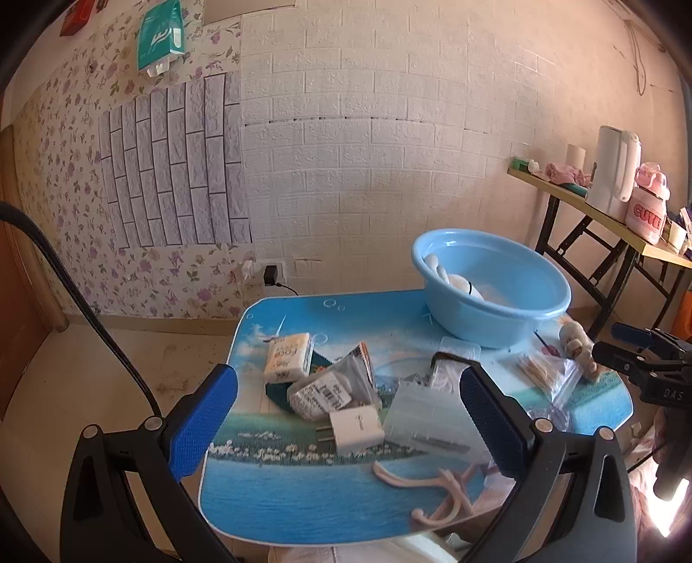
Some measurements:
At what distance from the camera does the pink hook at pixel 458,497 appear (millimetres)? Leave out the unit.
168

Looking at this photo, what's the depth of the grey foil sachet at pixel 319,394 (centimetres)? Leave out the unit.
23.4

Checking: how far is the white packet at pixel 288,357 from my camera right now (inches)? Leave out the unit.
11.2

